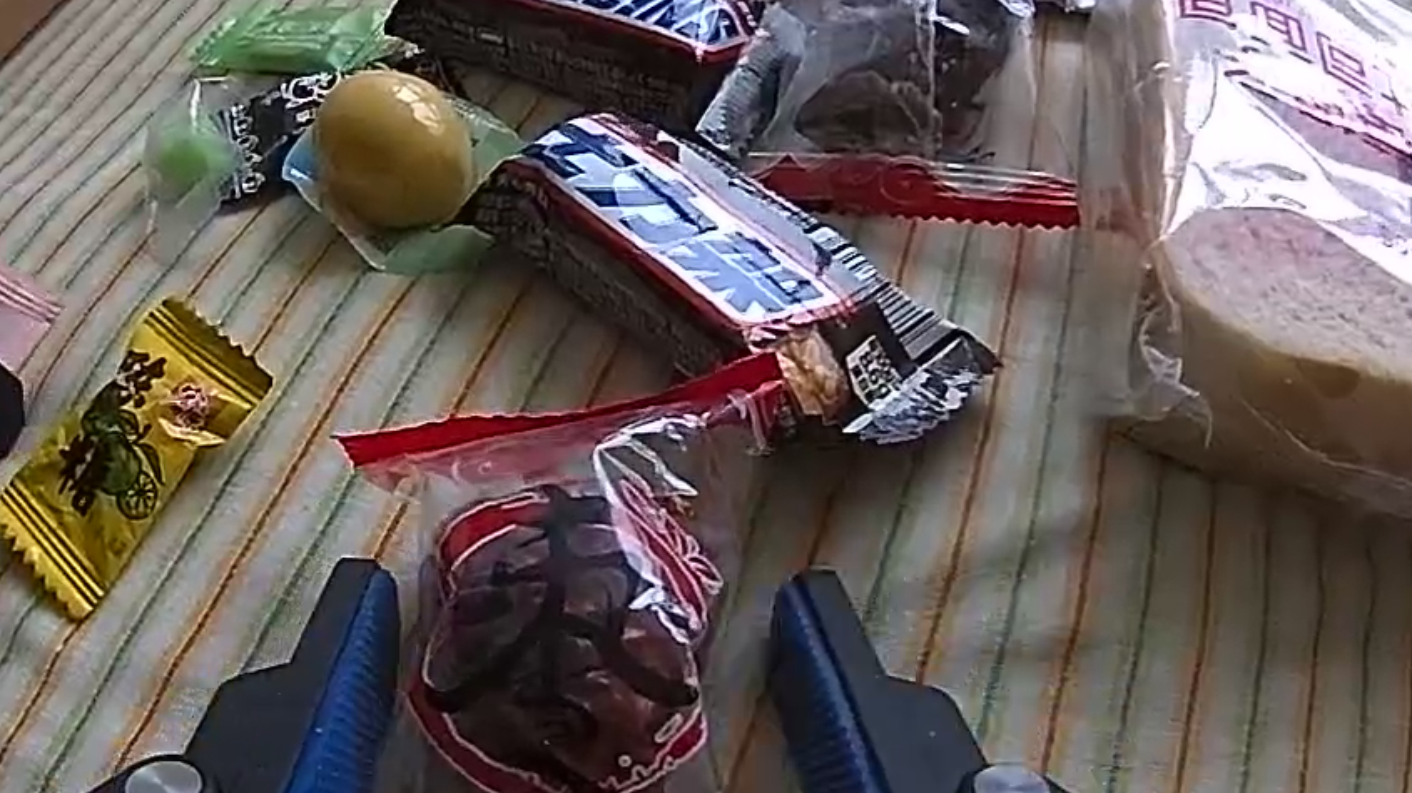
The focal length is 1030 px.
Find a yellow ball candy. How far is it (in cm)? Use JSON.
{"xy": [396, 152], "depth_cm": 16.7}
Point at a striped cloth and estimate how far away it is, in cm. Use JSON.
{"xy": [1315, 665], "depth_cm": 10.6}
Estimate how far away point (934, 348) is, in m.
0.138
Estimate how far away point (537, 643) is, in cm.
9.2
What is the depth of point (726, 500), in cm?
11.3
